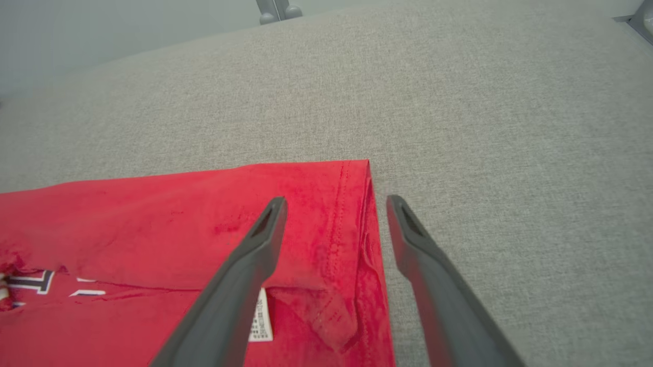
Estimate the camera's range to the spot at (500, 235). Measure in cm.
It's about 15 centimetres away.
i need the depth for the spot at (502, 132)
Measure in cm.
That's 18 centimetres.
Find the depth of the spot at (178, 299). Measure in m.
It's roughly 0.15 metres from the lens.
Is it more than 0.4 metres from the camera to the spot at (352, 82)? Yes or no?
no
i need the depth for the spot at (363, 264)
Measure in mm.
142 millimetres.
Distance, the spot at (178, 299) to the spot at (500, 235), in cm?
I'd say 20 centimetres.
